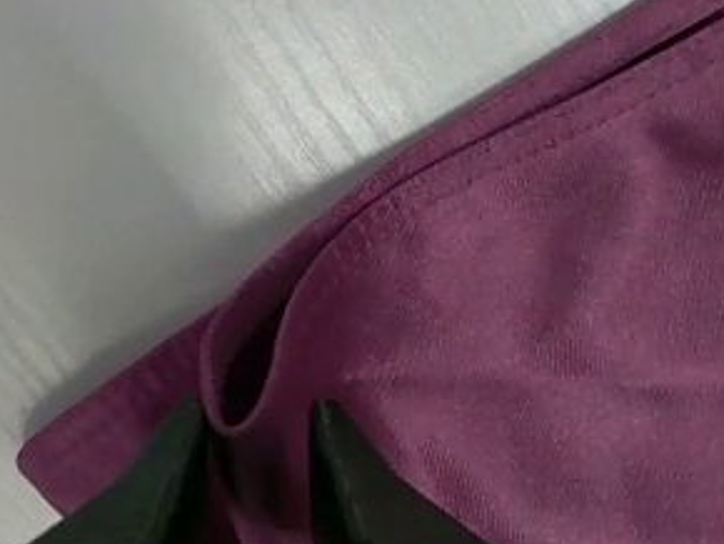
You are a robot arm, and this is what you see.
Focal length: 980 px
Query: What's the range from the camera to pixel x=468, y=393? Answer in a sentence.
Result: Measured from the camera, pixel x=468, y=393 is 0.185 meters away.
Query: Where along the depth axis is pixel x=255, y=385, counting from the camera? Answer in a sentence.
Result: The camera is separated from pixel x=255, y=385 by 0.174 meters.
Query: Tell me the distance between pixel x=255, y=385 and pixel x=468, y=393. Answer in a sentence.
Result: As the crow flies, pixel x=255, y=385 to pixel x=468, y=393 is 0.040 meters.
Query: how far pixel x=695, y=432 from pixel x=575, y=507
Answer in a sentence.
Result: The estimated distance from pixel x=575, y=507 to pixel x=695, y=432 is 0.028 meters.
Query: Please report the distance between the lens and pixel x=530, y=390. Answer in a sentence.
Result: The distance between the lens and pixel x=530, y=390 is 0.188 meters.
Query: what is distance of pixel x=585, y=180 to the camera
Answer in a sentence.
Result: Pixel x=585, y=180 appears at a camera distance of 0.183 meters.
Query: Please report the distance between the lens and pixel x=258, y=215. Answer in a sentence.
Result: In this image, the depth of pixel x=258, y=215 is roughly 0.176 meters.
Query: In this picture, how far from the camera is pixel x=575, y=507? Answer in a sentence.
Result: The image puts pixel x=575, y=507 at a depth of 0.197 meters.
